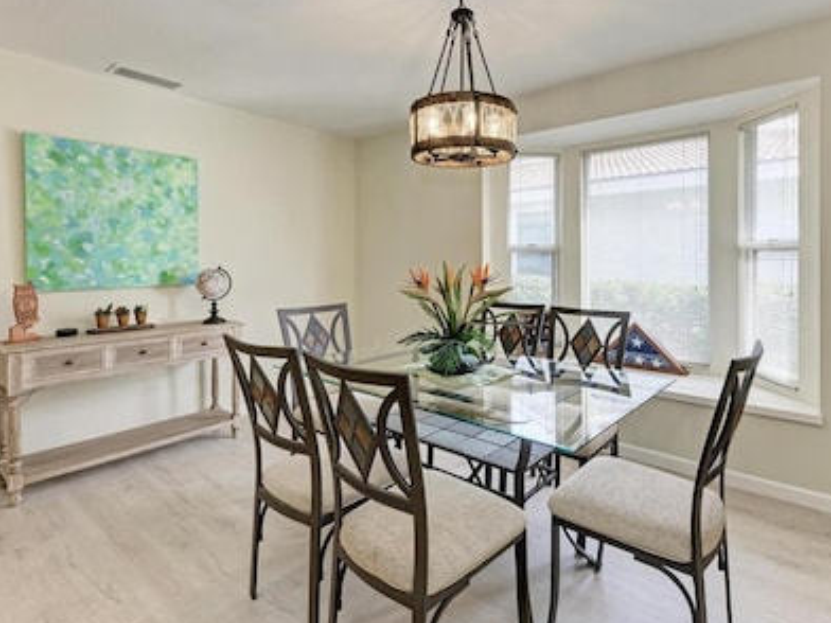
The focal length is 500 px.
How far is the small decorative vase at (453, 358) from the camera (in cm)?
238.5
